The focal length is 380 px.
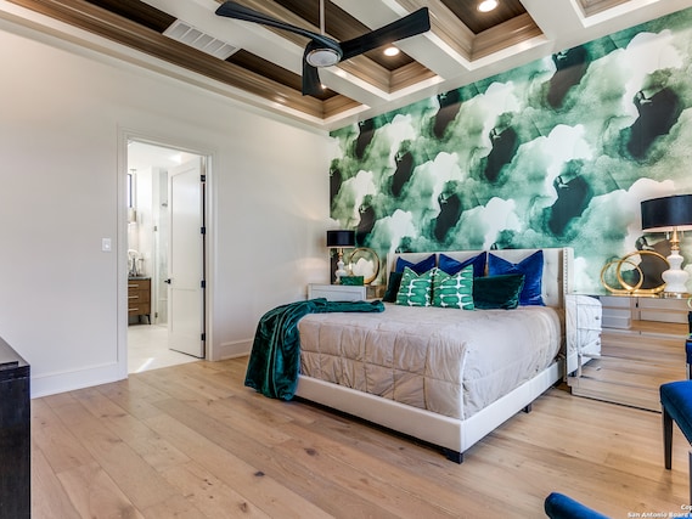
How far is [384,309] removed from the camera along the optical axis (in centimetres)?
343

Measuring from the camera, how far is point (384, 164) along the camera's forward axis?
16.9ft

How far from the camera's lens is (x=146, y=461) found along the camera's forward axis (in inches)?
84.0

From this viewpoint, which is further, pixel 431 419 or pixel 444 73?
pixel 444 73

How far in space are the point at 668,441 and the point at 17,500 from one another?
275 cm

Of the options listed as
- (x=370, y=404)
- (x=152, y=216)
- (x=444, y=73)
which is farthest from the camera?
(x=152, y=216)

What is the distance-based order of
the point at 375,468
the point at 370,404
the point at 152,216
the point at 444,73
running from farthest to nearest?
1. the point at 152,216
2. the point at 444,73
3. the point at 370,404
4. the point at 375,468

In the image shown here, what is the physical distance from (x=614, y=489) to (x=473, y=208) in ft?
9.88

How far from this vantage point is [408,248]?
4.90 metres

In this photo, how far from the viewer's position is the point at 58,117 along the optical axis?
3.29 m

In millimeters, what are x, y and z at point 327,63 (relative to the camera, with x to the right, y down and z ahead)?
(-141, -1514, 2937)

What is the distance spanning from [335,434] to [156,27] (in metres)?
3.85

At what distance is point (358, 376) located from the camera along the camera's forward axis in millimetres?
2600

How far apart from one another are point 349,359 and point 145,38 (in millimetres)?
3453

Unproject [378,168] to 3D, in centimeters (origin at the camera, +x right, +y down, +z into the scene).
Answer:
(45, -125, 522)

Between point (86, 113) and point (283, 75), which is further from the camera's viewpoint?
point (283, 75)

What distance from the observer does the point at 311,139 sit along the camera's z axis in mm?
5602

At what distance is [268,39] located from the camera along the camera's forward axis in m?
3.39

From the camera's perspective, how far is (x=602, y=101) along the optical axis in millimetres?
3490

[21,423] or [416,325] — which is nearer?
[21,423]

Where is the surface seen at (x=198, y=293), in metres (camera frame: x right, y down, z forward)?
(-1.75, 0.41, 4.51)

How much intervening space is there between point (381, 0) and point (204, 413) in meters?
3.35

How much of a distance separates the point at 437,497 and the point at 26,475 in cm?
160
